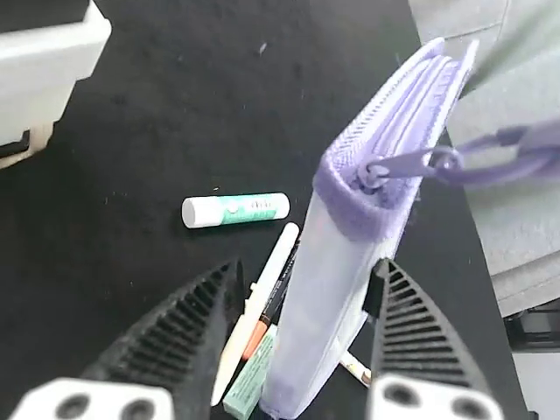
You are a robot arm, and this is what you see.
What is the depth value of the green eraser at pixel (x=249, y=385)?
9.4 inches
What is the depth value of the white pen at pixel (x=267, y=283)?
10.7 inches
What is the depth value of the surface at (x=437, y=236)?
17.3 inches
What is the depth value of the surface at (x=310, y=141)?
14.2 inches
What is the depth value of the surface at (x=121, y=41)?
10.6 inches
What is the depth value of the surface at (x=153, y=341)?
3.7 inches
